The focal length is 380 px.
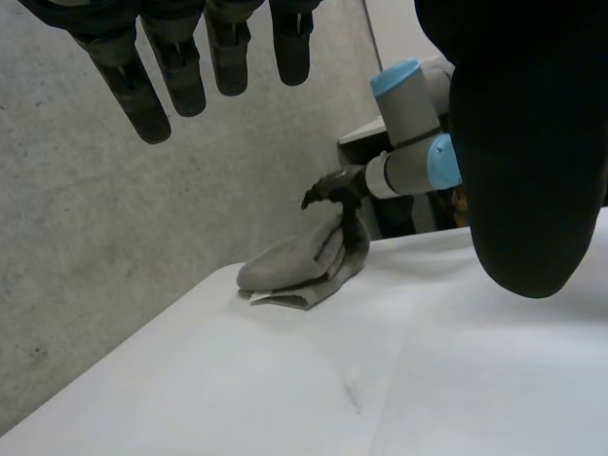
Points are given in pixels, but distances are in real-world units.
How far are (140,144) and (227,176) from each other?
274 millimetres

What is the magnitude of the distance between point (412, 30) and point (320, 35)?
0.806 meters

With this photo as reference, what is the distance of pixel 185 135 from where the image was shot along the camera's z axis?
0.943 metres

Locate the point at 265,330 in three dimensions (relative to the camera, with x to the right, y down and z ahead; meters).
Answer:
(-0.057, 0.151, 0.562)

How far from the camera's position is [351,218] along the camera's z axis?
26.02 inches

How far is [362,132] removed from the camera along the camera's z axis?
173.7cm

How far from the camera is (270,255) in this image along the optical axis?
0.719 meters

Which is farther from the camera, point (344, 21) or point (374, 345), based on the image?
point (344, 21)

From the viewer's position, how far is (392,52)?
2366 millimetres

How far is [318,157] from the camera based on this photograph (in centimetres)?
155.2

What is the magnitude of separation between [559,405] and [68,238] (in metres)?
0.723

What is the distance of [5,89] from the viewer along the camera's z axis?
2.022 feet

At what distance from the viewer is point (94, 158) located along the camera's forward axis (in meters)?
0.728

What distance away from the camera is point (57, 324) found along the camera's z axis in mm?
625

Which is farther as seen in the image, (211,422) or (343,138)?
(343,138)

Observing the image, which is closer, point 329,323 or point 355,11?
point 329,323

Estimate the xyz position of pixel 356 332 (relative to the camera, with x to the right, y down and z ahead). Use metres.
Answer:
(0.065, 0.132, 0.479)

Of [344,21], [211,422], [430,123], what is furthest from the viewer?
[344,21]

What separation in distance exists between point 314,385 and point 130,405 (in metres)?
0.259

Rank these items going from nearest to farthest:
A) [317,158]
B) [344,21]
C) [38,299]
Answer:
[38,299] → [317,158] → [344,21]

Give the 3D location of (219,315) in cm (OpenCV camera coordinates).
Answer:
(-14.9, 15.4, 67.5)

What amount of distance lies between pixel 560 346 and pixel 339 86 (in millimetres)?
1728

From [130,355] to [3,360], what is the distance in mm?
173
